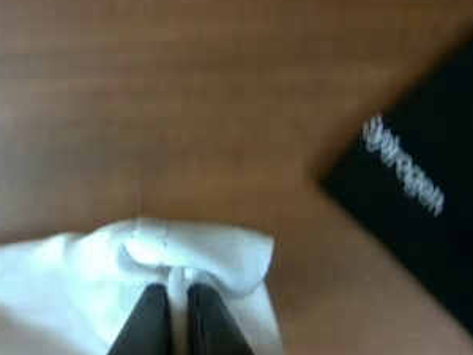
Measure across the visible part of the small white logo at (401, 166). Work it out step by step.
Actual span ~ 4.9 cm
Endpoints: (367, 124), (438, 212)
Span in the image = sqrt((438 - 367)**2 + (212 - 124)**2) = 113 px
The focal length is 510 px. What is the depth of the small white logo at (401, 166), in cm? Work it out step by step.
Depth = focal length * actual span / span in the image = 510 * 4.9 / 113 = 22.1 cm
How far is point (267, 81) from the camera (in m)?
0.239
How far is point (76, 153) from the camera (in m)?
0.250
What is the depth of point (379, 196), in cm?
22.5
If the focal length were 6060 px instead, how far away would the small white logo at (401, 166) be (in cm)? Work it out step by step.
Depth = focal length * actual span / span in the image = 6060 * 4.9 / 113 = 262.8 cm
